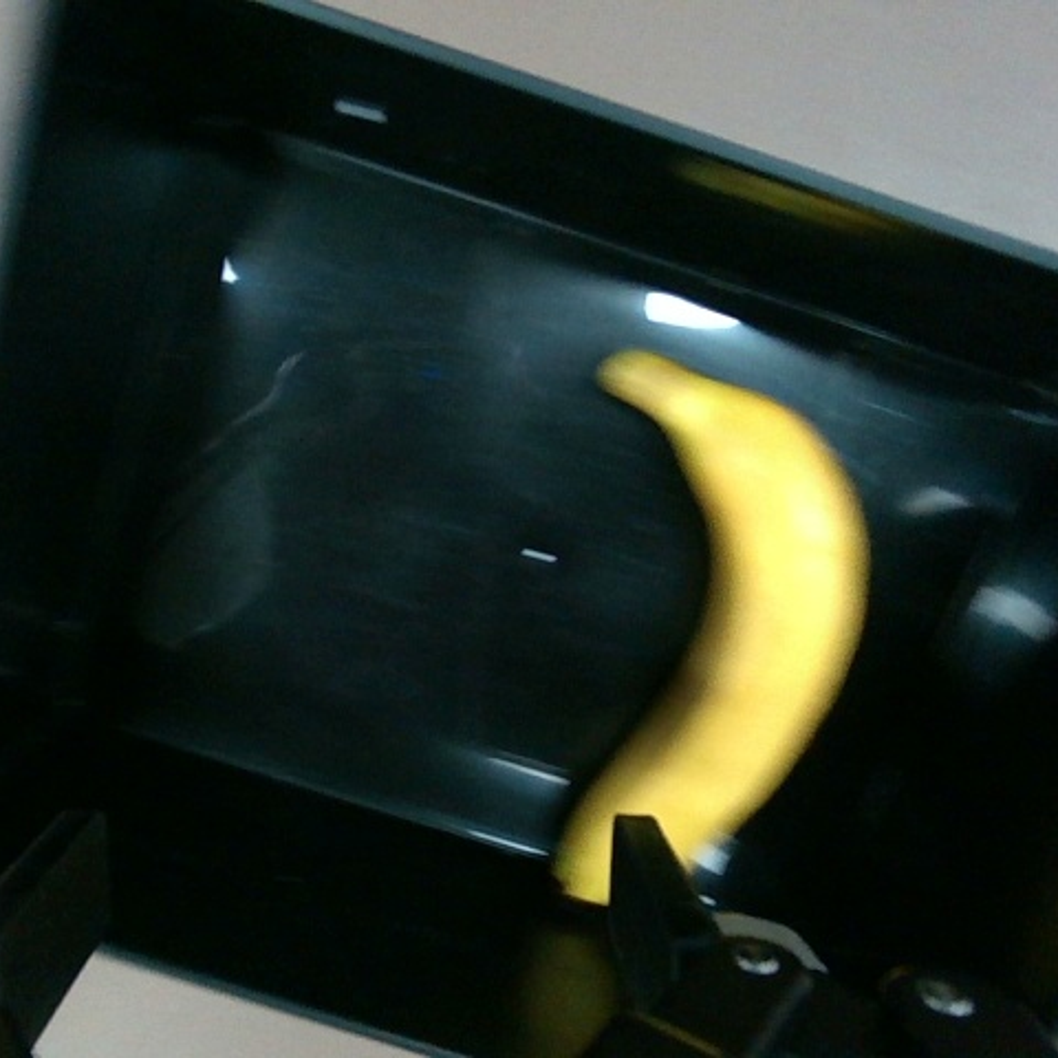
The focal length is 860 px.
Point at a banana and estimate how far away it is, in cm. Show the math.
Location: (761, 673)
Edge pixels: (698, 852), (742, 389)
Size in pixels = √((742 - 698)² + (852 - 389)²) = 465 px
Real size ≈ 14.9 cm
Distance = focal length · real size / size in pixels = 860 · 14.9 / 465 = 27.6 cm
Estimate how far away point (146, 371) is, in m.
0.292
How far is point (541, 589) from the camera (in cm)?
30.3
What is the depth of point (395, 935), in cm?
26.7
